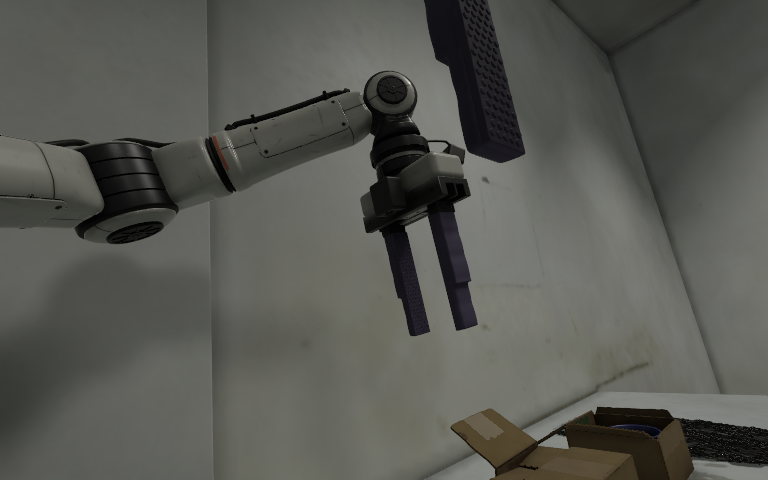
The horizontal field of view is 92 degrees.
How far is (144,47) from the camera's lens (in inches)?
21.32

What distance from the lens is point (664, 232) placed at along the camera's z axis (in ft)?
7.68

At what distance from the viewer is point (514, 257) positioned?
44.07 inches

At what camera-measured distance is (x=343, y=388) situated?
64.3cm

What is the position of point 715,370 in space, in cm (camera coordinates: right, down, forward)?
(192.9, 75.9, 214.9)

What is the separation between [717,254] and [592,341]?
1.54 m

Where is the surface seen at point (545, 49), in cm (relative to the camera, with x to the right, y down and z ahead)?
(81.1, -95.6, 185.4)

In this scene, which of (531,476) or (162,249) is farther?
(162,249)

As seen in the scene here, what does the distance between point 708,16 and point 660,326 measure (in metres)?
1.97

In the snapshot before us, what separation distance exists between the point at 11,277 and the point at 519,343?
1.01m

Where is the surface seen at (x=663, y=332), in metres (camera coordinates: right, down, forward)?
(1.358, 0.449, 1.795)

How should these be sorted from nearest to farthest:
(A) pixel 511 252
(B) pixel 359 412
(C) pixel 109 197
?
(C) pixel 109 197, (B) pixel 359 412, (A) pixel 511 252

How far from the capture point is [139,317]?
44.7 centimetres

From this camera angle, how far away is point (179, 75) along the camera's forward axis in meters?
0.56

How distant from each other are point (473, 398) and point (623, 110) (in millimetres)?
2577

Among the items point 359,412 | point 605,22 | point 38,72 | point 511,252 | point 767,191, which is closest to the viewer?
point 38,72

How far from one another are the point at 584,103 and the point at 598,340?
4.422 feet

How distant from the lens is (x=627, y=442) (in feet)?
1.85

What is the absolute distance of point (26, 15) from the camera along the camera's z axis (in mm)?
460

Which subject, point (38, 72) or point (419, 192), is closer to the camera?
point (419, 192)

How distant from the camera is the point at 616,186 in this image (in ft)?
6.46

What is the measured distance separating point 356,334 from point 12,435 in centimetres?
45.4

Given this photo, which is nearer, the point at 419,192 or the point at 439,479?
the point at 419,192
